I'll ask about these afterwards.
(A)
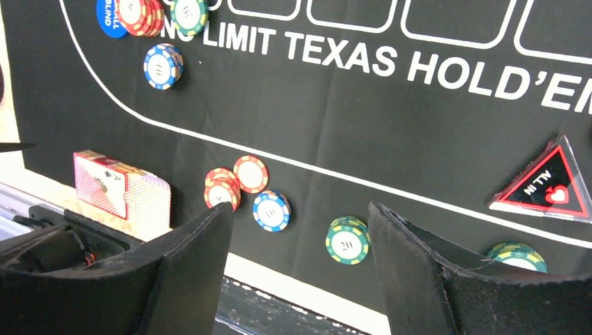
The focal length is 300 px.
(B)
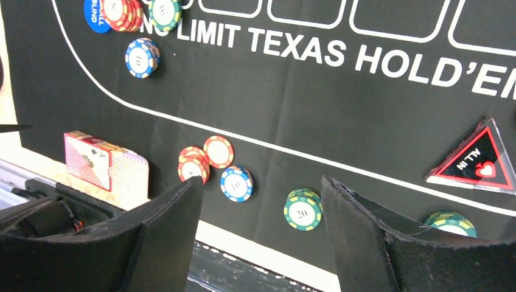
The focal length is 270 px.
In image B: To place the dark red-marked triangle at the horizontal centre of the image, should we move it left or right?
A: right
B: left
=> B
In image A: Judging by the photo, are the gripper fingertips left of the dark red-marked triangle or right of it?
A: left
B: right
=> A
